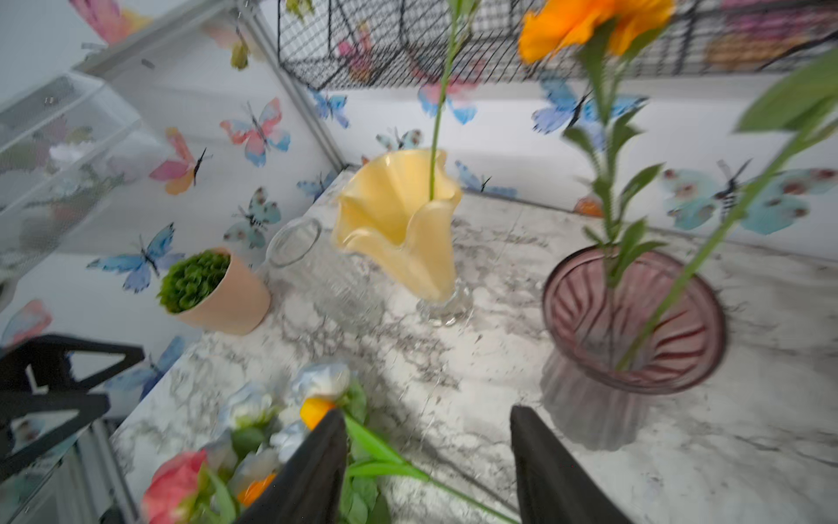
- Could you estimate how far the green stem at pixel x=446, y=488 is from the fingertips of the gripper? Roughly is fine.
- 31 centimeters away.
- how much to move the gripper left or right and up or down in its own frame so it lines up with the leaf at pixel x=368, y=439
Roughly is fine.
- It's 6 centimeters to the left and 22 centimeters down in the gripper's frame.
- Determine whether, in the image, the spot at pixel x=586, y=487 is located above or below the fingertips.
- In the image, the spot at pixel x=586, y=487 is below the fingertips.
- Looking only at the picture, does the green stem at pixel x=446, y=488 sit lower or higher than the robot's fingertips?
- The green stem at pixel x=446, y=488 is lower in the picture.
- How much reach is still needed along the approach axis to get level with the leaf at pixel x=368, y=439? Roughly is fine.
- Estimated 14 centimeters.
